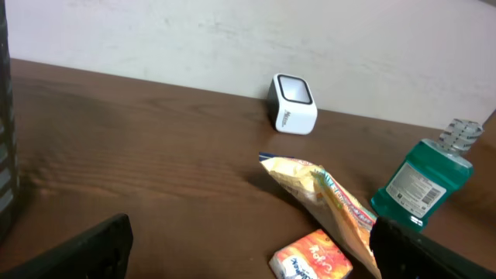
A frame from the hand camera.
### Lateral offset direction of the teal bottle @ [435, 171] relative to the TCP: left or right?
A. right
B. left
A.

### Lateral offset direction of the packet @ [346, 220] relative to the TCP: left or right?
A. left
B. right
B.

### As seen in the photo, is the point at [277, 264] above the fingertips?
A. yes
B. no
B.

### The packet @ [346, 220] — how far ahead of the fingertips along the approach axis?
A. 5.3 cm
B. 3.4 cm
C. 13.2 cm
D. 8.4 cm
C.

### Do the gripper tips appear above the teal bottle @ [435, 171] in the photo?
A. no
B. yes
A.

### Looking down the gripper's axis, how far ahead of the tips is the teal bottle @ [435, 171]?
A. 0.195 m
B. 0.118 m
A.

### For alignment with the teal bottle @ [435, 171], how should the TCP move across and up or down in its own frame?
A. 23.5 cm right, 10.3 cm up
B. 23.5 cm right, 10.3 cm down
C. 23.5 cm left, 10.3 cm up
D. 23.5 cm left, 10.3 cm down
B.

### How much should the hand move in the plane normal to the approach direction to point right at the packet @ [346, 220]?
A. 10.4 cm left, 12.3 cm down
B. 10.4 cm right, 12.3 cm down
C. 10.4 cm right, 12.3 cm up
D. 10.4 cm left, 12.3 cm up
B.

